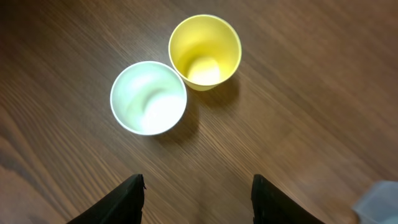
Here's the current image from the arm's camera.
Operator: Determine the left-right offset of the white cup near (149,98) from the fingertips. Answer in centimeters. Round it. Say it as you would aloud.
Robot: left: seven centimetres
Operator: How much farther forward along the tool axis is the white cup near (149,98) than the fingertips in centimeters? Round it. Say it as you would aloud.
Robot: twenty centimetres
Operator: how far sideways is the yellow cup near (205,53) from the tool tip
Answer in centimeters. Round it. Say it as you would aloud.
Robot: right: one centimetre
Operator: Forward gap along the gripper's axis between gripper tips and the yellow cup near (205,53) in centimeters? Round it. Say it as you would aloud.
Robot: twenty-two centimetres
